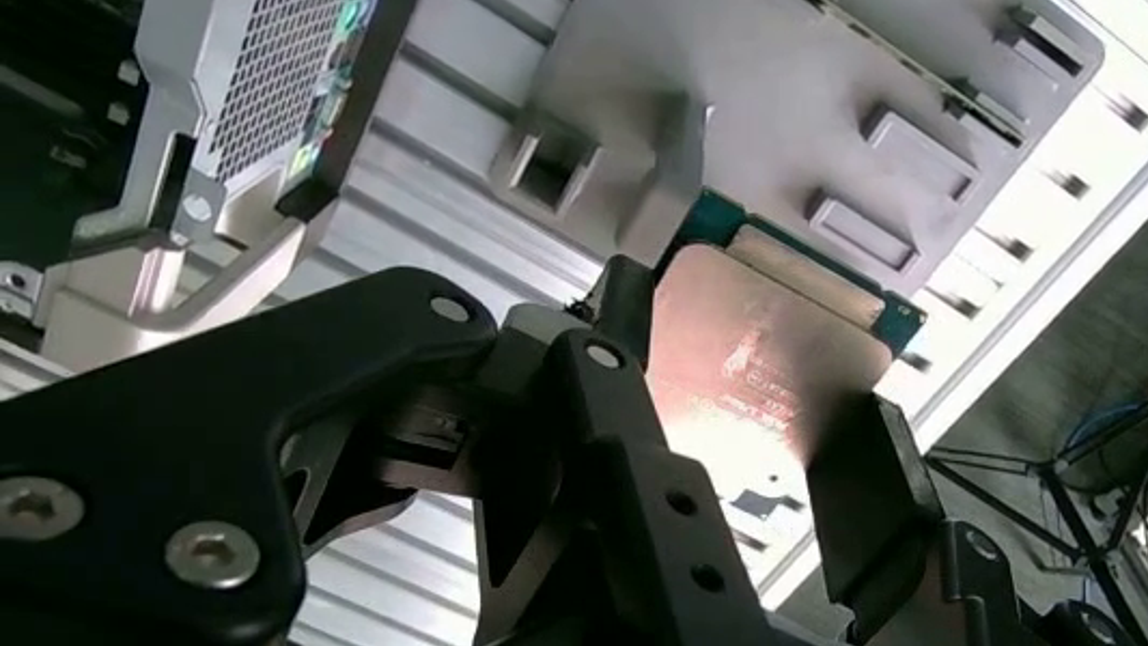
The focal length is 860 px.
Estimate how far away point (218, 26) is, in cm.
23.6
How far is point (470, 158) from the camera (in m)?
0.420
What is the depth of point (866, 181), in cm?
41.2
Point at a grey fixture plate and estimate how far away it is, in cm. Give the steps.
Position in the image: (673, 18)
Endpoints: (551, 53), (1057, 120)
Apparent size = sqrt((1057 - 551)^2 + (120 - 53)^2) = 510 px
Actual size ≈ 23.6 cm
Depth = focal length * actual size / apparent size = 860 * 23.6 / 510 = 39.8 cm
